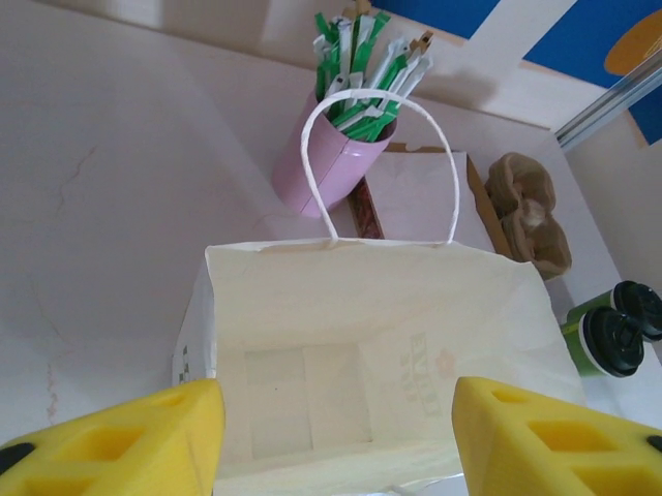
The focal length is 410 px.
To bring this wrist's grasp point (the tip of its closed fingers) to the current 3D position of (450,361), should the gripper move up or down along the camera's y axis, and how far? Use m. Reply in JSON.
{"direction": "down", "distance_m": 0.059}

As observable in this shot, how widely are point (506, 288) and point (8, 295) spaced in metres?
0.427

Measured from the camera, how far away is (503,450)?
68 millimetres

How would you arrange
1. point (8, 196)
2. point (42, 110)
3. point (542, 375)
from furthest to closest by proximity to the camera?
1. point (42, 110)
2. point (8, 196)
3. point (542, 375)

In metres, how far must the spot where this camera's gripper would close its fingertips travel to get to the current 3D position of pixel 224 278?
0.154

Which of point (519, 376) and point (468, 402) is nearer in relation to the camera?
point (468, 402)

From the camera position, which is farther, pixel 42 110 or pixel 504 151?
pixel 504 151

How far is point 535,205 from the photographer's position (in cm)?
64.0

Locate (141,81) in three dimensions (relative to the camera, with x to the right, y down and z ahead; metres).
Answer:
(-0.251, -0.220, 0.533)

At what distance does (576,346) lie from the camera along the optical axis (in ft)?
1.694

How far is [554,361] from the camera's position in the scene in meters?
0.254

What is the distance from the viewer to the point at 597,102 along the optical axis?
0.863 m

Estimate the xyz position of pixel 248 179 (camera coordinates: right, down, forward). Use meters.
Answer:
(-0.108, -0.089, 0.533)

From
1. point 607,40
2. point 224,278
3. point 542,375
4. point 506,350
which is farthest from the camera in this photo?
point 607,40

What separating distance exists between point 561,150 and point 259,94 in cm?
69.3

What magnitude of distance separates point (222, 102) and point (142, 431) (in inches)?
22.37

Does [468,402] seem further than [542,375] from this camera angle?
No

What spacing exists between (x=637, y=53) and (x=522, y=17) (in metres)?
0.288

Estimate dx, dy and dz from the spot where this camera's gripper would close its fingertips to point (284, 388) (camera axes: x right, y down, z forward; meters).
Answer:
(-0.051, 0.115, 0.340)

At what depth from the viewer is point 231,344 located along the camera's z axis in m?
0.397

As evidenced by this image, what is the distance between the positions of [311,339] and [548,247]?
16.71 inches

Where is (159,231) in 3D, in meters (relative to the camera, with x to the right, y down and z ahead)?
(-0.192, -0.017, 0.454)

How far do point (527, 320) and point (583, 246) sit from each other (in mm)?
620

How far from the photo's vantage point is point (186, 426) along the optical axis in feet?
0.238

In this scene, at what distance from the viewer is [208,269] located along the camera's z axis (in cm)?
18.3

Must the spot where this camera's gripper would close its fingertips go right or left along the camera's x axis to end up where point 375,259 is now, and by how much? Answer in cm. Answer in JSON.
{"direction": "right", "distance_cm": 2.6}

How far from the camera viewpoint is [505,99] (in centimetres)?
82.4
